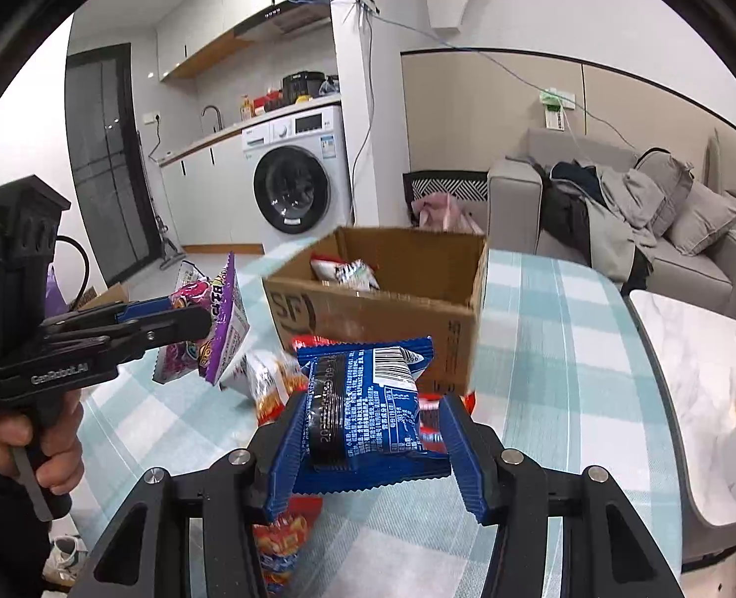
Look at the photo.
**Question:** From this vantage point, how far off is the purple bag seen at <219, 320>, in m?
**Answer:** 0.206 meters

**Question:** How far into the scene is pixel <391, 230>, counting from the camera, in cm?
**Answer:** 41.7 centimeters

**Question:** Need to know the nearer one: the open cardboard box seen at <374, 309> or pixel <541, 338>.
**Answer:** The open cardboard box seen at <374, 309>

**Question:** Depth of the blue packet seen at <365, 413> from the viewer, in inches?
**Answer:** 4.6 inches

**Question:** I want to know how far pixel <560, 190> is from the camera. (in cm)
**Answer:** 112.1 centimeters

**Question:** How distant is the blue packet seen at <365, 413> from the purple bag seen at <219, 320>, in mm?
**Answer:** 144 millimeters

